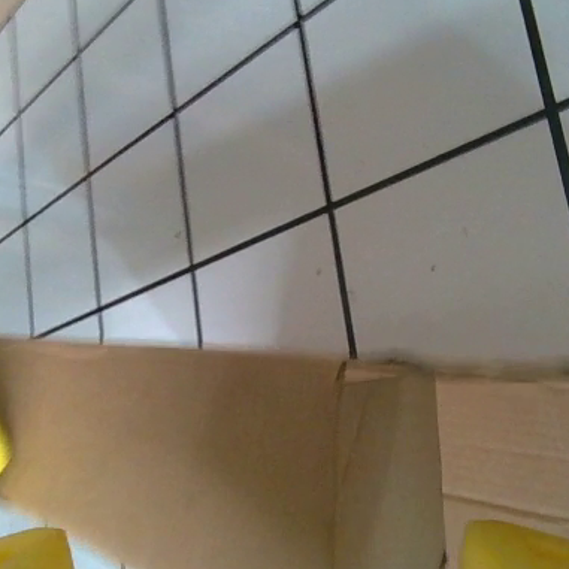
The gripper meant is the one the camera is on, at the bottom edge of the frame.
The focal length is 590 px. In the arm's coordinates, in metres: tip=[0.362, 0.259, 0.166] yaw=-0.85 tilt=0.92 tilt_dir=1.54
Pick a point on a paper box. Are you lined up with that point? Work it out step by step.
Paper box: pixel (221, 451)
Going straight down, the gripper lands at: (272, 554)
Error right in the picture ≈ -0.010 m
Error up in the picture ≈ 0.016 m
Picture right, in the arm's axes = (cos(yaw), sin(yaw)) = (cos(-0.85), sin(-0.85)) = (0.660, -0.751)
Picture up, in the arm's axes = (-sin(yaw), cos(yaw)) = (0.751, 0.660)
Move = error right · picture right + error up · picture up = -0.010 · (0.660, -0.751) + 0.016 · (0.751, 0.660) = (0.005, 0.018) m
Goal = tip + move = (0.362, 0.259) + (0.005, 0.018) = (0.367, 0.277) m
Length of the move = √(0.005² + 0.018²) = 0.019 m
Lined up (within 0.02 m)? 0.019 < 0.02, so yes
